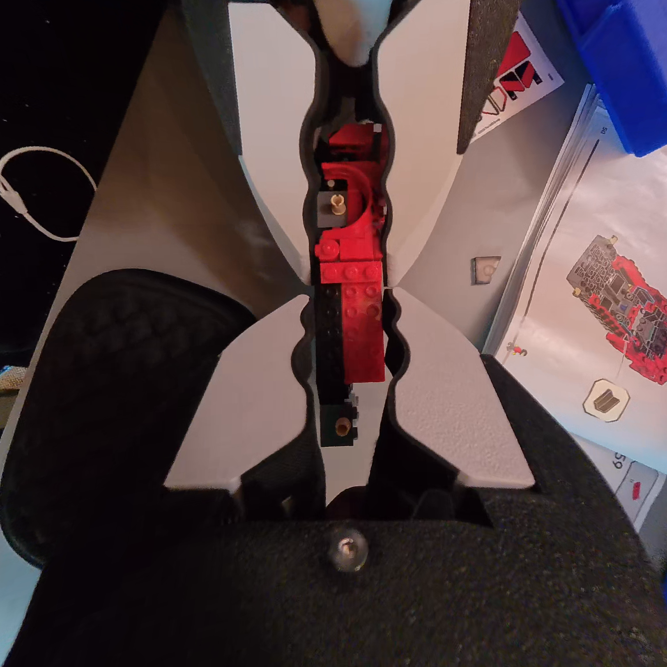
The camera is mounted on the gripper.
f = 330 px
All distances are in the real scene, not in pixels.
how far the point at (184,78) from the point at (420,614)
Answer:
0.267 m
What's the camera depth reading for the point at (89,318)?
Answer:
0.194 m
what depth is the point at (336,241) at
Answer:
0.127 m
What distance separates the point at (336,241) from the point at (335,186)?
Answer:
0.025 m
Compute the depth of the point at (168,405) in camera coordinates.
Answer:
0.082 m
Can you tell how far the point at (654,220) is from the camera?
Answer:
0.178 m
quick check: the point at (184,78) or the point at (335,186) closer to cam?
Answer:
the point at (335,186)
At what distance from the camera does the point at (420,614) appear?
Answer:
0.044 m
